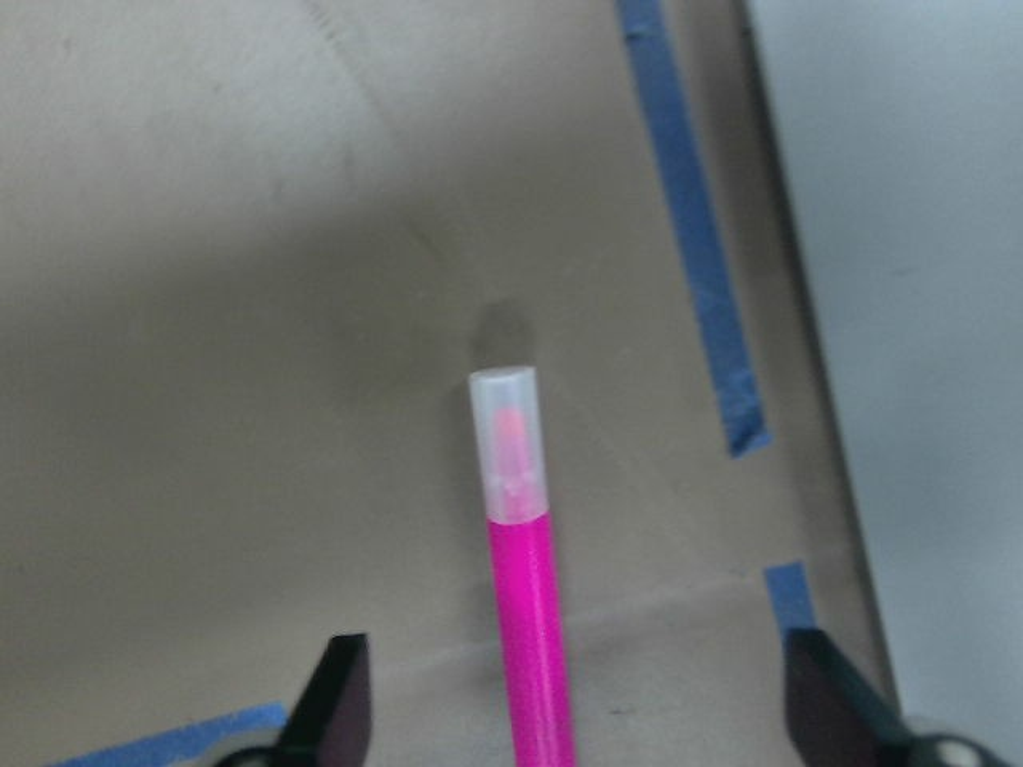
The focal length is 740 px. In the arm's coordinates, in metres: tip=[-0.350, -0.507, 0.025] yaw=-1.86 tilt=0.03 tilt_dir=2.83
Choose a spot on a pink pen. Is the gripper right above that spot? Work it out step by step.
Pink pen: pixel (528, 606)
Where the gripper would land: (565, 596)
Offset right in the image ≈ -0.009 m
Offset up in the image ≈ 0.000 m
Image right, in the arm's axes = (cos(yaw), sin(yaw)) = (cos(-1.86), sin(-1.86)) = (-0.285, -0.958)
Image up, in the arm's axes = (-sin(yaw), cos(yaw)) = (0.958, -0.285)
Move = offset right × image right + offset up × image up = -0.009 × (-0.285, -0.958) + 0.000 × (0.958, -0.285) = (0.003, 0.009) m
Goal = tip + move = (-0.350, -0.507) + (0.003, 0.009) = (-0.347, -0.498) m
Length of the move = √(0.003² + 0.009²) = 0.009 m
Lined up (within 0.02 m)? 0.009 < 0.02, so yes
